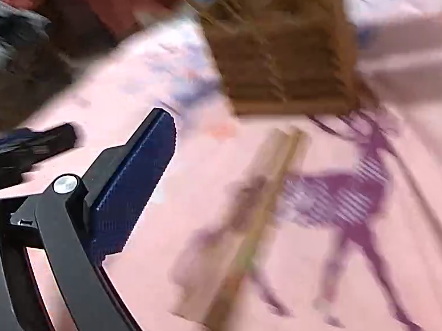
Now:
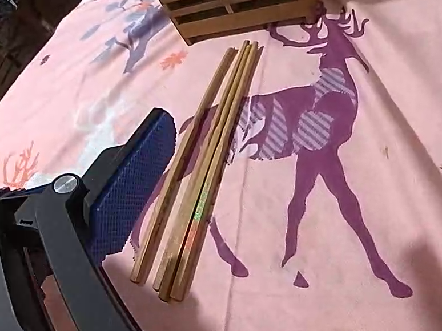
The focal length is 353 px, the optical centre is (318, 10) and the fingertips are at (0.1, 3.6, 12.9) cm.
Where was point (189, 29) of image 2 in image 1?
[242, 108]
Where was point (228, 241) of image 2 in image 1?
[273, 289]
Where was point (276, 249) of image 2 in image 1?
[314, 297]
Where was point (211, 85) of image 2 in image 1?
[262, 161]
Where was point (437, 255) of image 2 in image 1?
out of view
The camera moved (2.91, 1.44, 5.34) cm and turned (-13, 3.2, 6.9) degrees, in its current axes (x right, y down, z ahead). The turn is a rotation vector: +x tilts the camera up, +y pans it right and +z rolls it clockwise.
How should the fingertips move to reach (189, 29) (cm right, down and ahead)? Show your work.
In image 1: (242, 108)
Lens distortion: too large to triangulate
Depth ≈ 33.0 cm
Right of the camera ≈ -12.7 cm
Down from the camera ≈ 1.8 cm
Offset = (right, down, depth) - fingertips = (-12.7, 1.8, 33.0) - (0.1, 3.6, 12.9) = (-12.8, -1.8, 20.1) cm
Between the fingers? no
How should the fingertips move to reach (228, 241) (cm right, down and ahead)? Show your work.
In image 1: (273, 289)
Lens distortion: too large to triangulate
Depth ≈ 16.2 cm
Right of the camera ≈ -5.1 cm
Down from the camera ≈ 13.0 cm
Offset = (right, down, depth) - fingertips = (-5.1, 13.0, 16.2) - (0.1, 3.6, 12.9) = (-5.2, 9.4, 3.3) cm
Between the fingers? no
